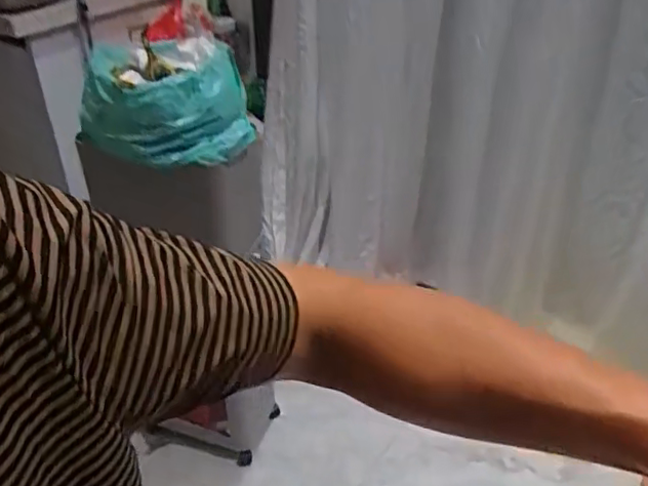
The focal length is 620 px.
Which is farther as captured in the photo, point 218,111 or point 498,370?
point 218,111

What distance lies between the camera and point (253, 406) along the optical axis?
150.2 centimetres

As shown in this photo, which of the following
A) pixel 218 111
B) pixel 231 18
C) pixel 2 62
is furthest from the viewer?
pixel 231 18

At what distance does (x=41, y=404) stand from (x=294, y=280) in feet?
0.541

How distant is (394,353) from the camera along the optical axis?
1.201ft

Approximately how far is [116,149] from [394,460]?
35.06 inches

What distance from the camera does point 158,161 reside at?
1.019m

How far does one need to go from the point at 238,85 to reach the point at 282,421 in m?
0.810

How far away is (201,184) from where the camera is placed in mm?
1023

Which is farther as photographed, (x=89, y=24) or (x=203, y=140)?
(x=89, y=24)

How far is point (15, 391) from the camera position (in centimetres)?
24.4

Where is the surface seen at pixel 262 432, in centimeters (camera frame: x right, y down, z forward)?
(-14.4, 44.7, 146.9)

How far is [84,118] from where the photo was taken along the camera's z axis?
1.032 m

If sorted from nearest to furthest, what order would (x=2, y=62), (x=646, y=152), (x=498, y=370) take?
1. (x=498, y=370)
2. (x=646, y=152)
3. (x=2, y=62)

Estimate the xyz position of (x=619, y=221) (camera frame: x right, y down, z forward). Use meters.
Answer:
(0.713, -0.051, 1.497)

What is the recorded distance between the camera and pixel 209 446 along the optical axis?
1.430 metres

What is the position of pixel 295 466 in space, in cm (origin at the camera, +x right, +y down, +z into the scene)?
(-6.2, 49.3, 137.3)

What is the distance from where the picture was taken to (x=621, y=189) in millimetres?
1444

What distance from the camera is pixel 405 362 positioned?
1.198 feet

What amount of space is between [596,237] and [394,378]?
1.362m

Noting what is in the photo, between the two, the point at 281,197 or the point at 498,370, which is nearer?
the point at 498,370

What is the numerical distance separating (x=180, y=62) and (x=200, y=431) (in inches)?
31.70

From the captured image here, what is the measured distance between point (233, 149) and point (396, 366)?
2.230ft
